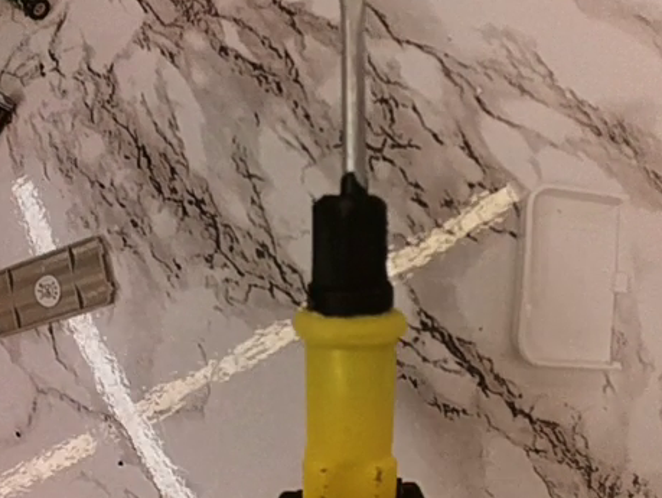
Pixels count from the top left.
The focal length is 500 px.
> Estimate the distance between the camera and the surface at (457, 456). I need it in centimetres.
14 cm
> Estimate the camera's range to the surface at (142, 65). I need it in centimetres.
16 cm
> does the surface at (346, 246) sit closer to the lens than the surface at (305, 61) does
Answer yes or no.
yes
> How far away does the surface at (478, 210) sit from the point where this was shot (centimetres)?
15 cm
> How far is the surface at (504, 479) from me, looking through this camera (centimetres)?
14 cm
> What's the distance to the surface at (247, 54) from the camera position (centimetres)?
16 cm
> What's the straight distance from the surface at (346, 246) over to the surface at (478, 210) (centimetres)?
9 cm
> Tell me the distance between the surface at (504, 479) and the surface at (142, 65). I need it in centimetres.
19 cm
